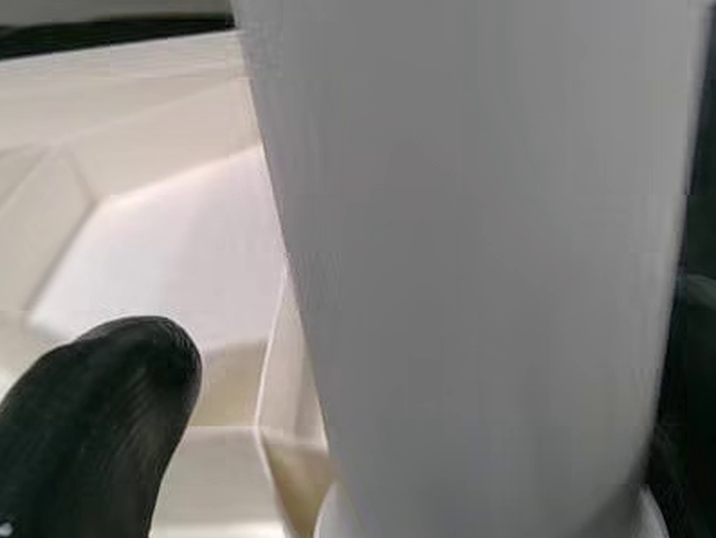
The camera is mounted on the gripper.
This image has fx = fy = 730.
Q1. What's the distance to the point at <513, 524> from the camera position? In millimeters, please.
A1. 70 mm

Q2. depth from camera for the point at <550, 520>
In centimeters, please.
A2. 7.0 cm

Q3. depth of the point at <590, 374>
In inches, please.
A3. 2.5 in

